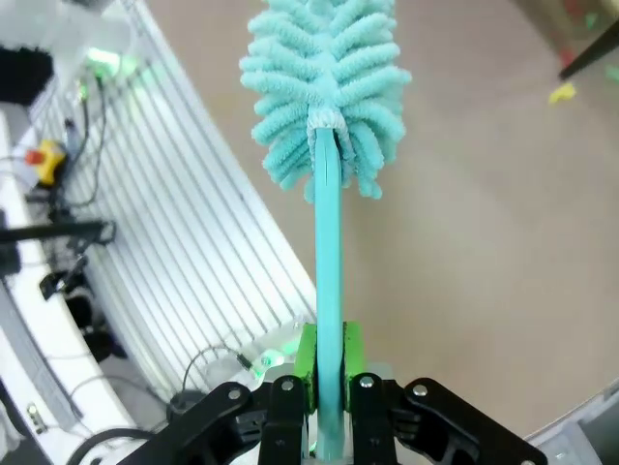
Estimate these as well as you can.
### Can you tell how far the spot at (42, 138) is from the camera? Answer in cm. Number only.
68.8

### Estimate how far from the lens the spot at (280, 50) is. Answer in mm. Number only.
121

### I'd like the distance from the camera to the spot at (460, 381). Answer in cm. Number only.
37.4

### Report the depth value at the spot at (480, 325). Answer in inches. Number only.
14.3

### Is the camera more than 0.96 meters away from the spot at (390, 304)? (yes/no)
no

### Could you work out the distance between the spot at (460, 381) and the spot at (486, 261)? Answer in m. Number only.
0.150

